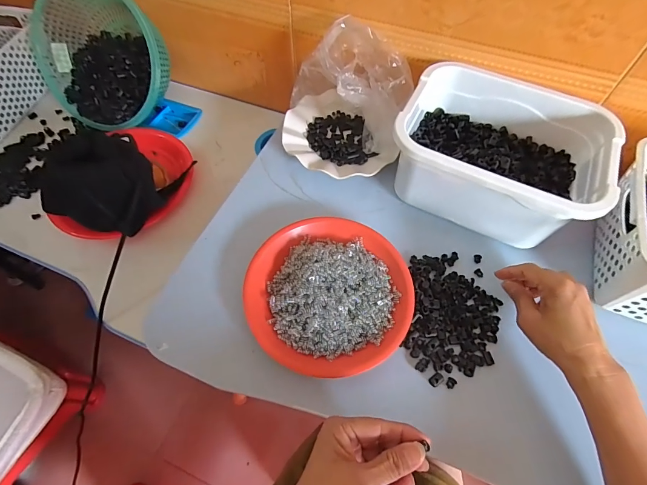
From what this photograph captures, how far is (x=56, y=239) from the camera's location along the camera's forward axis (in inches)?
20.74

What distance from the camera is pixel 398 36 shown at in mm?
488

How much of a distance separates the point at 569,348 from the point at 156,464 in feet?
3.182

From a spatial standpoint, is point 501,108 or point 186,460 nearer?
point 501,108

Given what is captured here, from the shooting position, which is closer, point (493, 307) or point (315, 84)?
point (493, 307)

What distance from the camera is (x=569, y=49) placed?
42.9cm

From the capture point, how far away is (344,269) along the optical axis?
420 mm

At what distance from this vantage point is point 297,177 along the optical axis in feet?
1.725

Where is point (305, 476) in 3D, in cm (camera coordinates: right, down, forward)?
(-1.4, 18.7, 28.2)

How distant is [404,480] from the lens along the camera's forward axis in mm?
293

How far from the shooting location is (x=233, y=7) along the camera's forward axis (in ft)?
1.802

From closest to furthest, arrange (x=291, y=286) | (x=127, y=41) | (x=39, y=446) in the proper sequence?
1. (x=291, y=286)
2. (x=127, y=41)
3. (x=39, y=446)

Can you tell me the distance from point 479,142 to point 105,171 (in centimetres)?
51.3

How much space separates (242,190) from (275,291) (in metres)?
0.169

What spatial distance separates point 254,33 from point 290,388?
538 millimetres

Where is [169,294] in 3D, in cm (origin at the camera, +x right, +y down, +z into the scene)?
(-18.5, 6.2, 42.6)

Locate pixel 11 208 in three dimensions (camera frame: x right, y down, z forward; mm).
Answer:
(-497, -54, 562)

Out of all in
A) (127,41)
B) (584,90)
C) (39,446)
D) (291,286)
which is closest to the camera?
(291,286)

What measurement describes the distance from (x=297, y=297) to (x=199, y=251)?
0.485 feet

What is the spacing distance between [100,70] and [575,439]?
0.900 meters

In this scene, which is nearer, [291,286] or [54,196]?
[291,286]

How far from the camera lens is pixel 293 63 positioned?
59.4cm

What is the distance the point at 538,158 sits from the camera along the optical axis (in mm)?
492
